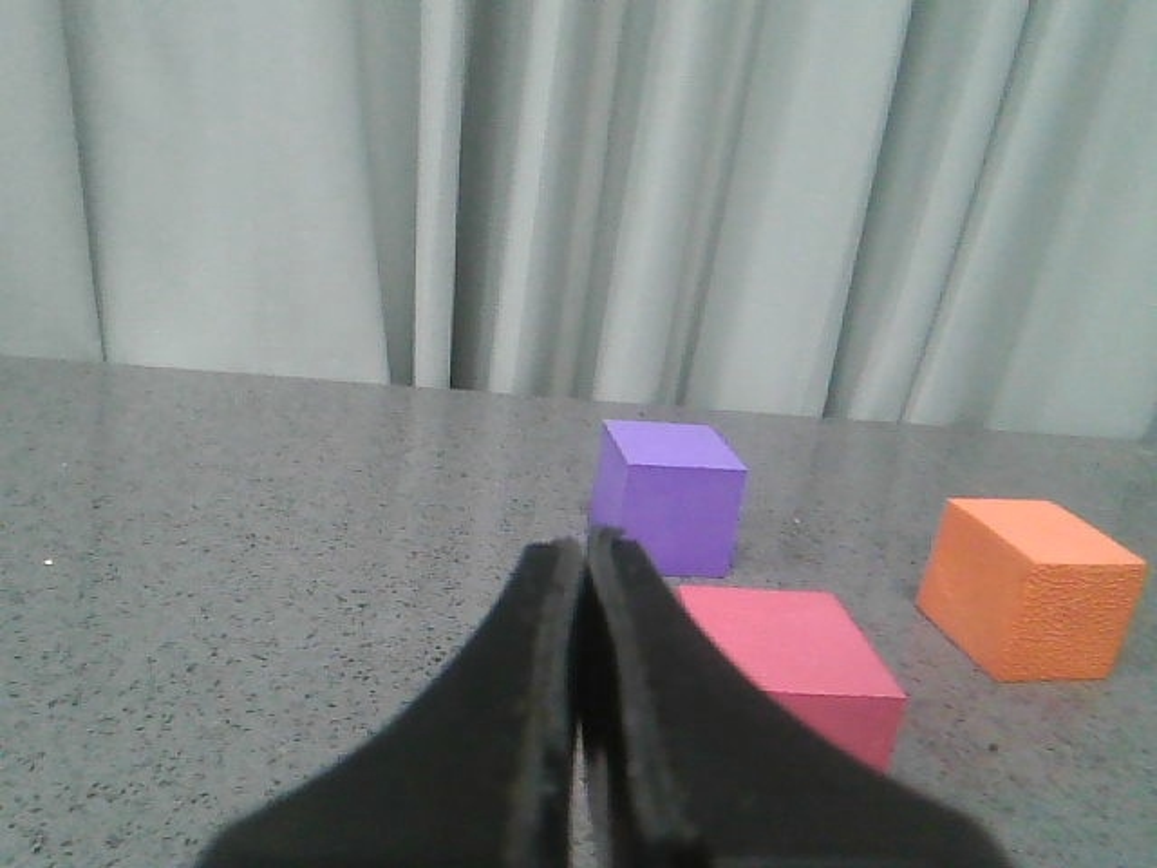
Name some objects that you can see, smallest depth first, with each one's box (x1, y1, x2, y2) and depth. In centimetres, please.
- red block: [678, 584, 908, 770], 28.8 cm
- orange block: [917, 497, 1146, 682], 37.8 cm
- purple block: [589, 420, 747, 577], 42.8 cm

